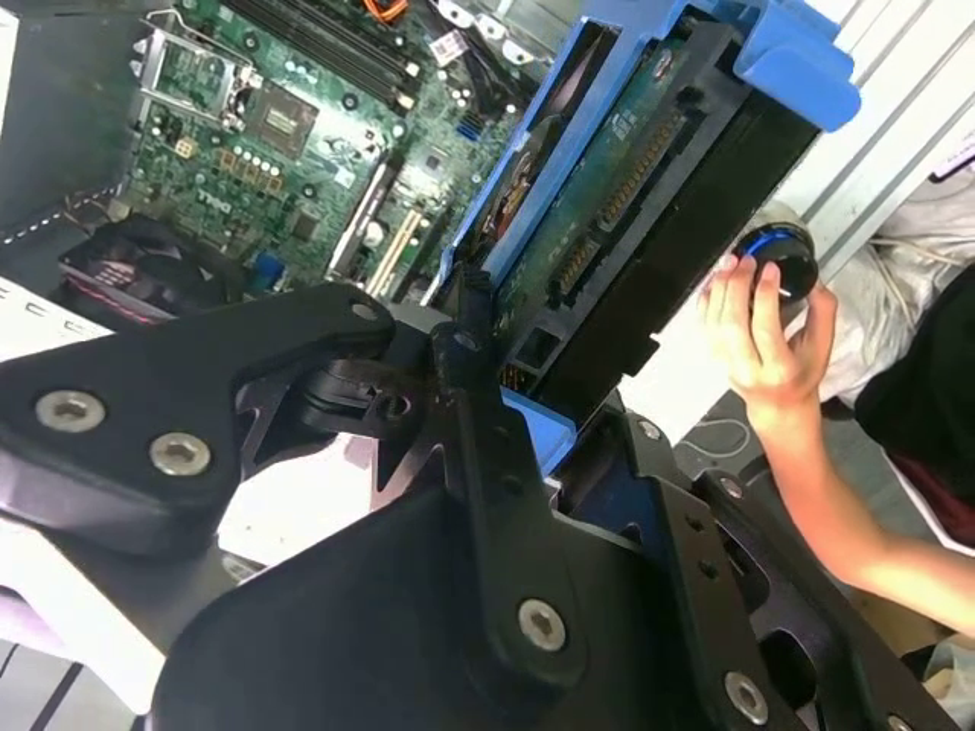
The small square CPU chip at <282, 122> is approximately 4.2cm in width.
